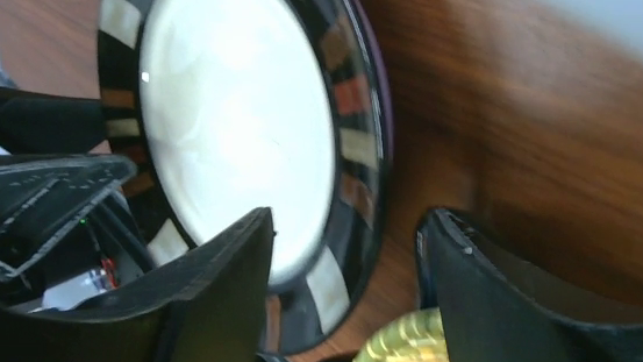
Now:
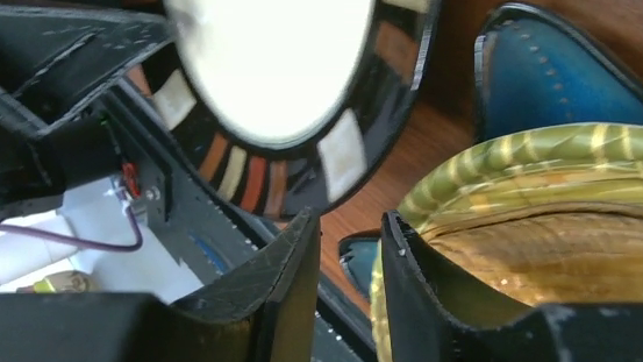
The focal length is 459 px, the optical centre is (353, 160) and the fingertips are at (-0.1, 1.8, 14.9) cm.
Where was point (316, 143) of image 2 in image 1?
[304, 277]
